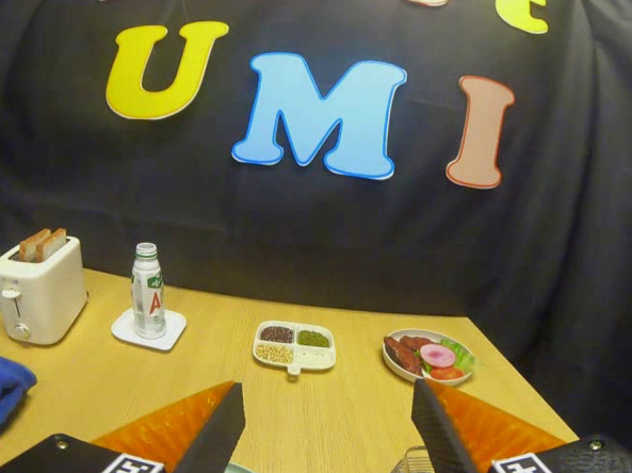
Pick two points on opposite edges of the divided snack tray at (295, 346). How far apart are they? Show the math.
Actual size ≈ 15.9 cm
Edge pixels: (253, 348), (336, 348)
Apparent size = 336 - 253 = 83 px
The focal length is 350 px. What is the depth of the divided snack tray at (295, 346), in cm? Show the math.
Distance = focal length × actual size / apparent size = 350 × 15.9 / 83 = 67.0 cm
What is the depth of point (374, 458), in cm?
39.2
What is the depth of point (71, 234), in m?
0.75
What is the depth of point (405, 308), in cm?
84.5
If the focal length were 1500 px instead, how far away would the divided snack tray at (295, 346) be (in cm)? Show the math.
Distance = focal length × actual size / apparent size = 1500 × 15.9 / 83 = 287.3 cm
